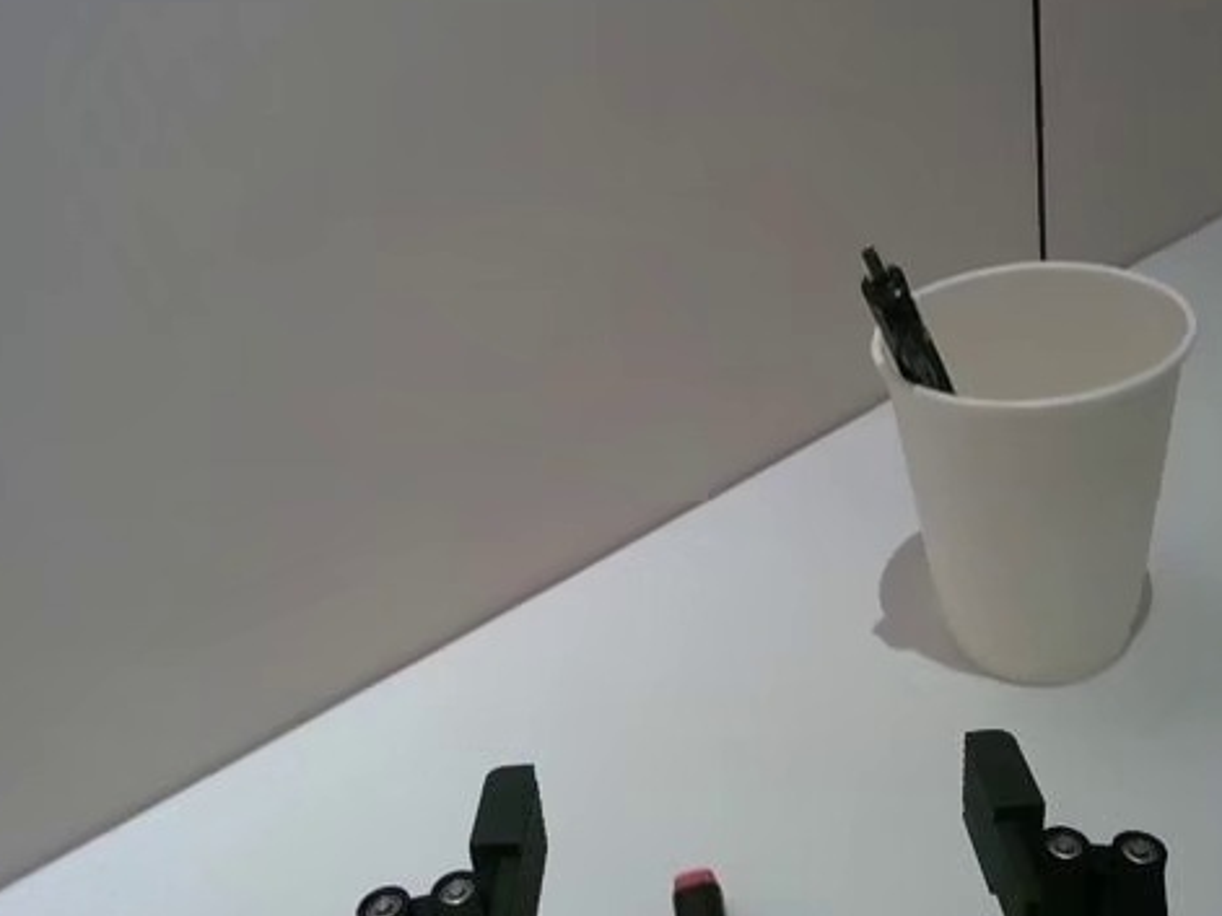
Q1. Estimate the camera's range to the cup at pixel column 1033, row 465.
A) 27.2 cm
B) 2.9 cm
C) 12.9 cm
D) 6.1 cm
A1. A

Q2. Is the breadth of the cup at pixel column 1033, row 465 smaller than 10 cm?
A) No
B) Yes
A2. B

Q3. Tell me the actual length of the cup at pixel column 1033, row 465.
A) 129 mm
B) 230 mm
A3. A

